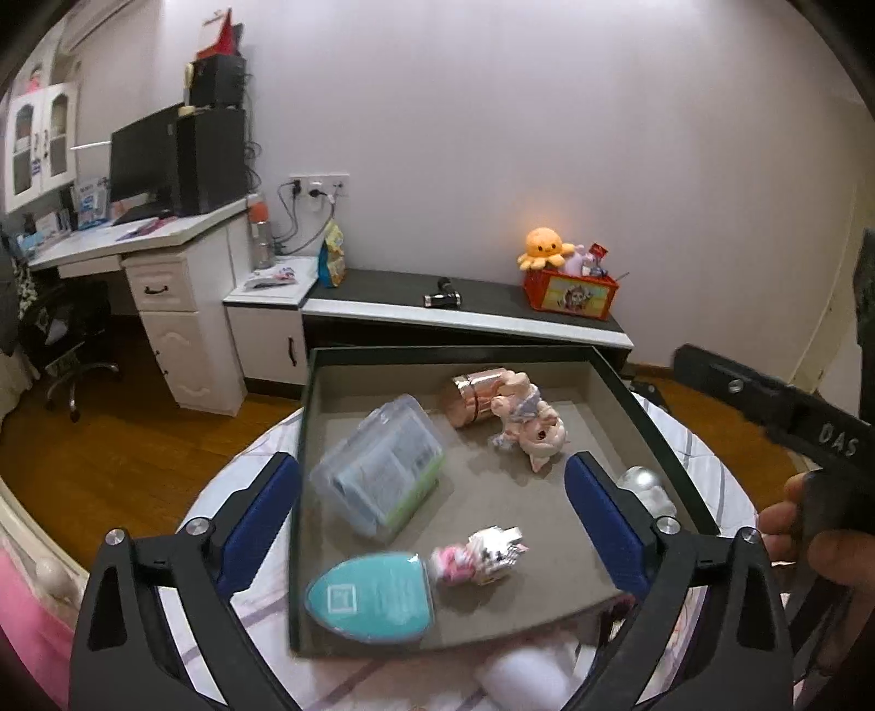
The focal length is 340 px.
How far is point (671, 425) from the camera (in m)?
0.316
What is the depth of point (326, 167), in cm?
109.0
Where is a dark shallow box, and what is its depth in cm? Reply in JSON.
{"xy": [487, 487], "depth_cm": 24.7}
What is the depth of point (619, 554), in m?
0.067
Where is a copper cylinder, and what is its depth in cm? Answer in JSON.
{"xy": [466, 396], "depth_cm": 27.2}
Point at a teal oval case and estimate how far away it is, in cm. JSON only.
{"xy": [375, 598], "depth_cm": 14.3}
